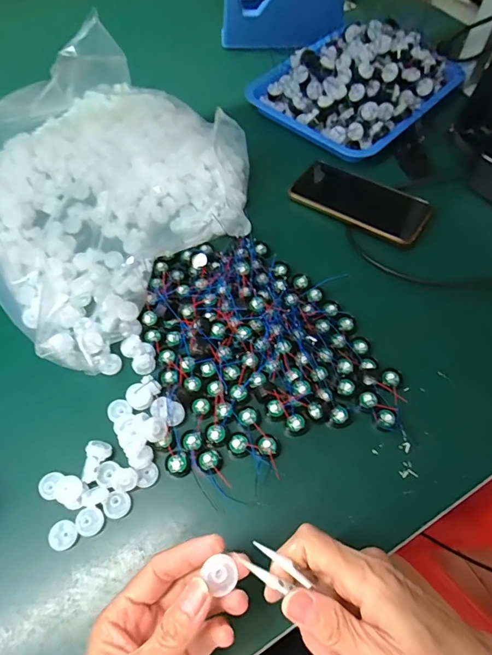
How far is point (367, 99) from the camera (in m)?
0.531
